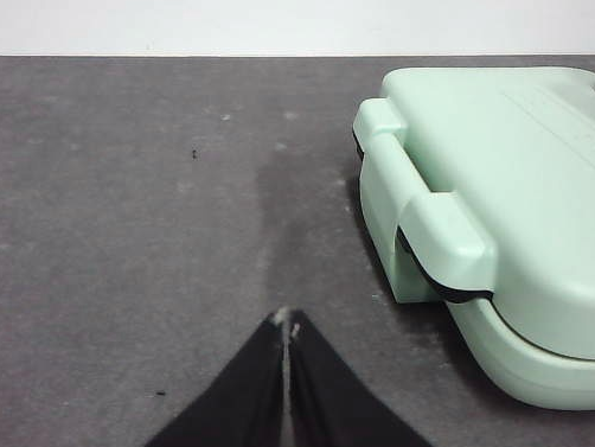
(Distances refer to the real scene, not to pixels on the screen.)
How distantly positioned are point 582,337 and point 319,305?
13.8cm

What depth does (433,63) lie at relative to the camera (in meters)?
0.690

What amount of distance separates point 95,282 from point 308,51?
0.484 meters

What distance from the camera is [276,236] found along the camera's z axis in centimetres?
36.0

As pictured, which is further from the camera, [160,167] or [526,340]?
[160,167]

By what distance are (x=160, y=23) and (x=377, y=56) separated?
0.917ft

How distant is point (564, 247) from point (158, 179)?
0.969 feet

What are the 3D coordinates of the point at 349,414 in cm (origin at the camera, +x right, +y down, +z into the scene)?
(0.7, 2.8, 8.0)

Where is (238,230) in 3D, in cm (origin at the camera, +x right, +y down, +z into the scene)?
(-4.0, 0.5, 36.3)

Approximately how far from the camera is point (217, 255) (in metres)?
0.340

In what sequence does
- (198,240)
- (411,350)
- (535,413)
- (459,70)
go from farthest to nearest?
(459,70) > (198,240) > (411,350) > (535,413)

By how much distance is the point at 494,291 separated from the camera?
8.99 inches

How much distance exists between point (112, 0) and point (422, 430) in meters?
0.601

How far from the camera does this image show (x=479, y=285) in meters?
0.230

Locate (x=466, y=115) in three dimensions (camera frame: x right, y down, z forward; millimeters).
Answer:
(100, -64, 320)

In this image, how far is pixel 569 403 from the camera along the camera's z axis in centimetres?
22.8

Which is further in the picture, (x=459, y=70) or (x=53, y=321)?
(x=459, y=70)

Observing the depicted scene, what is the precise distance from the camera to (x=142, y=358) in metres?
0.270

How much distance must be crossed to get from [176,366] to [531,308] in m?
0.163

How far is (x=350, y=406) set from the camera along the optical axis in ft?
0.269

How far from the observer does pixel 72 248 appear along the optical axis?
0.340 metres

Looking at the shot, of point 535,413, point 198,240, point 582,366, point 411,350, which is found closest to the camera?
point 582,366

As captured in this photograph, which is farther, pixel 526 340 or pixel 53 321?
pixel 53 321
